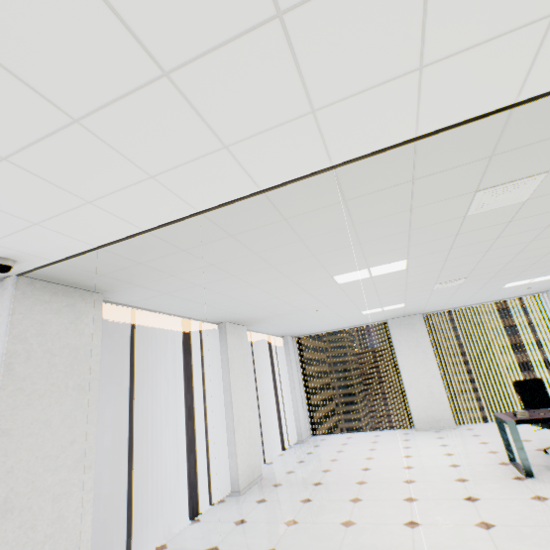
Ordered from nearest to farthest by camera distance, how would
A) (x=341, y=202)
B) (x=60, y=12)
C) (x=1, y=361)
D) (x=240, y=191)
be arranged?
(x=60, y=12)
(x=240, y=191)
(x=341, y=202)
(x=1, y=361)

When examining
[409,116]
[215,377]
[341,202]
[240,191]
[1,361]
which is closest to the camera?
[409,116]

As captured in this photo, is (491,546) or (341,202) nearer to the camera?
(341,202)

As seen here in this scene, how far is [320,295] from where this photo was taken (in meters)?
5.45

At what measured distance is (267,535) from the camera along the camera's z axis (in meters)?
4.07

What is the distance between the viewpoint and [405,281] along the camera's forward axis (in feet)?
17.5

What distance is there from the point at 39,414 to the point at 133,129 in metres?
2.78

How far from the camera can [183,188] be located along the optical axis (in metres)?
2.01

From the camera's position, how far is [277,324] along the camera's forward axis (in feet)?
25.4

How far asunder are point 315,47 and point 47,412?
11.7 feet

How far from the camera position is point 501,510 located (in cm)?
394

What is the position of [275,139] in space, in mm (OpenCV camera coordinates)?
(4, -744, 1702)

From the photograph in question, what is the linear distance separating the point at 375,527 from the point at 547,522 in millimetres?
1779

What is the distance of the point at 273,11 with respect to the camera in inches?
42.8

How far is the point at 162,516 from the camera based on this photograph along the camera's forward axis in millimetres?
5117

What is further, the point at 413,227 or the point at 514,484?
the point at 514,484

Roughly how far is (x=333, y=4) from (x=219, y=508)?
20.5ft

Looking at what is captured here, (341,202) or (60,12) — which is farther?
(341,202)

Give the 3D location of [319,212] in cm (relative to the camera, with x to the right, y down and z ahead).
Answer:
(36, -51, 258)

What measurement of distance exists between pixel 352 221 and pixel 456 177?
842 millimetres

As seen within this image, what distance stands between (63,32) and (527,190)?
11.0 feet

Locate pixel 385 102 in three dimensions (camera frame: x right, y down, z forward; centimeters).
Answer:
(55, -87, 157)

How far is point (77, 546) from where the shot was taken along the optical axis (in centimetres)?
294
